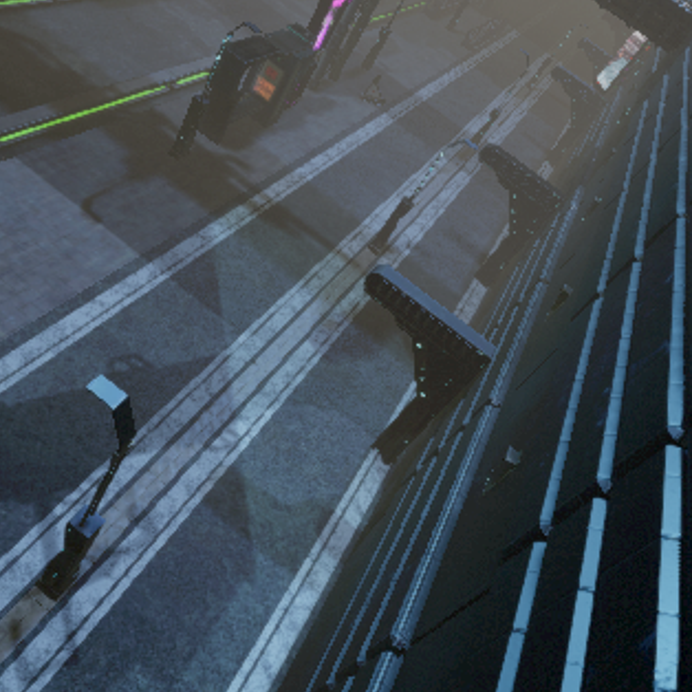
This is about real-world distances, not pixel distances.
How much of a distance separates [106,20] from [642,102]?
23277 mm

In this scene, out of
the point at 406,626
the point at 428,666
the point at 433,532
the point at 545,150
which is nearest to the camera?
the point at 428,666

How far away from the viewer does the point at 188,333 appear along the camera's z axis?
19.8m

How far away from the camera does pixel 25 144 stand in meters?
23.1

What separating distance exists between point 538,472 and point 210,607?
8.96 m

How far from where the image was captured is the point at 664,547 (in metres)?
5.51

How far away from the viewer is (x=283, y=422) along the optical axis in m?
19.4

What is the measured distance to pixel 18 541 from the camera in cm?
1396

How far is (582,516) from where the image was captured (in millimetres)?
7057

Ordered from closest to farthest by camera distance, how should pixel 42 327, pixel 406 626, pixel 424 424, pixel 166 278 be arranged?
pixel 406 626 → pixel 42 327 → pixel 424 424 → pixel 166 278

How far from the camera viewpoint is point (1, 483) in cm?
1450

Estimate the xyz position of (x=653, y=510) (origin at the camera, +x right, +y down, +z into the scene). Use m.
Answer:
(2.52, 1.34, 5.98)

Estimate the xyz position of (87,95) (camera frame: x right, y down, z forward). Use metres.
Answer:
(-9.67, -9.33, 25.44)

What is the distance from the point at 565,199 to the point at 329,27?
1257 cm

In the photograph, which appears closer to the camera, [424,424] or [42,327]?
[42,327]

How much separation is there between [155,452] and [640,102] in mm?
21646

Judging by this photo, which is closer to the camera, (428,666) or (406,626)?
(428,666)

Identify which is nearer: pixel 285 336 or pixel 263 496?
pixel 263 496

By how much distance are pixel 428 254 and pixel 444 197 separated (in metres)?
5.58

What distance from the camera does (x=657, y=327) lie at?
8748 millimetres

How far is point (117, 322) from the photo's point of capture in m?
18.8

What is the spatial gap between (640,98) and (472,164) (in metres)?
11.6

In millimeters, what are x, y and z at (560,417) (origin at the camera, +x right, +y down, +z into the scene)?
(2877, 946, 9690)
